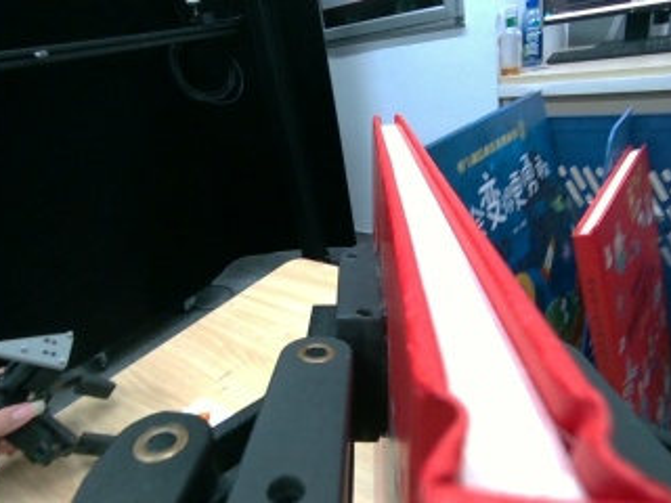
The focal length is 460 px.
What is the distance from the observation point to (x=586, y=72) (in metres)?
1.32

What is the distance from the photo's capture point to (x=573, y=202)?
40.8cm

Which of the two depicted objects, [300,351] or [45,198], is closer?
[300,351]

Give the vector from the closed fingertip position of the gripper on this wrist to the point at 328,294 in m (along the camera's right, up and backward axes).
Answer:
(-0.026, -0.061, -0.606)

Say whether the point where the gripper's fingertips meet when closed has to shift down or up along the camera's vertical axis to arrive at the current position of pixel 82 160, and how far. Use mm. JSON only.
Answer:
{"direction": "up", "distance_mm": 273}

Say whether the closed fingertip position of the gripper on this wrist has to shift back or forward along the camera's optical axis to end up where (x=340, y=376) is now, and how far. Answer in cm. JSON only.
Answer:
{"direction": "back", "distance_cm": 4.3}

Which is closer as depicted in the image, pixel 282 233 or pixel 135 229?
pixel 135 229

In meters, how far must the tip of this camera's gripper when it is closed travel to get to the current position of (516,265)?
0.27

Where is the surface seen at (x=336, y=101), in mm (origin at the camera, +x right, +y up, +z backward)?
(8, 630, -1916)

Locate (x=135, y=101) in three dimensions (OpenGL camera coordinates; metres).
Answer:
(-0.625, 0.471, -1.463)

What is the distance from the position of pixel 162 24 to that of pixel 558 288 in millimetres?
1553

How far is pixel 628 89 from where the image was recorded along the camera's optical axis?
48.07 inches

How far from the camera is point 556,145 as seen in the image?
1.299 feet

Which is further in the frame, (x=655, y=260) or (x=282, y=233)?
(x=282, y=233)

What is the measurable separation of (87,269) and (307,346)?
156.9 centimetres

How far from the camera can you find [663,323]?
14.46 inches

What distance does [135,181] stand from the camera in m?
1.51

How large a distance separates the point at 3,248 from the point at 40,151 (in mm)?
276

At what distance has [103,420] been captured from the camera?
56.0 cm

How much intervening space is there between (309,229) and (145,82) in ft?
2.56

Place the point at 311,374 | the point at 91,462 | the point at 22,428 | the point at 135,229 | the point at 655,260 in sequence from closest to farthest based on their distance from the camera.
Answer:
1. the point at 311,374
2. the point at 655,260
3. the point at 22,428
4. the point at 91,462
5. the point at 135,229

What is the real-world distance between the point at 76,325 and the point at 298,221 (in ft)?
2.82

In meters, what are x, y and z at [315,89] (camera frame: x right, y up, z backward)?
(-0.069, 0.583, -1.639)

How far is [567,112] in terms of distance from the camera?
4.450ft

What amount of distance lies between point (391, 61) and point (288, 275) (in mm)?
1185

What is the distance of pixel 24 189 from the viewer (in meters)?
1.27

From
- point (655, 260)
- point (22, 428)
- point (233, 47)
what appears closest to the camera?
point (655, 260)
